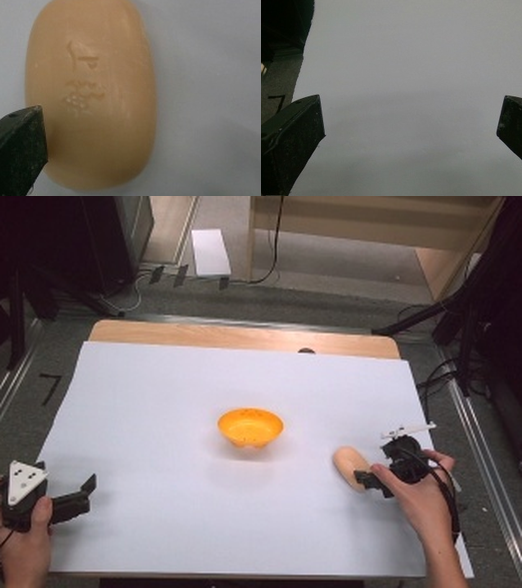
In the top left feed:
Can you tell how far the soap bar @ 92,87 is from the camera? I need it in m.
Depth: 0.097 metres.
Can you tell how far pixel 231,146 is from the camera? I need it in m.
Depth: 0.111 metres.
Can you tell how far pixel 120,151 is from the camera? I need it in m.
Depth: 0.096 metres.
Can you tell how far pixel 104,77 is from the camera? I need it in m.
Depth: 0.098 metres.
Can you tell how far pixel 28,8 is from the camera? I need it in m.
Depth: 0.136 metres.
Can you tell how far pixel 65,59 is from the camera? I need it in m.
Depth: 0.101 metres.
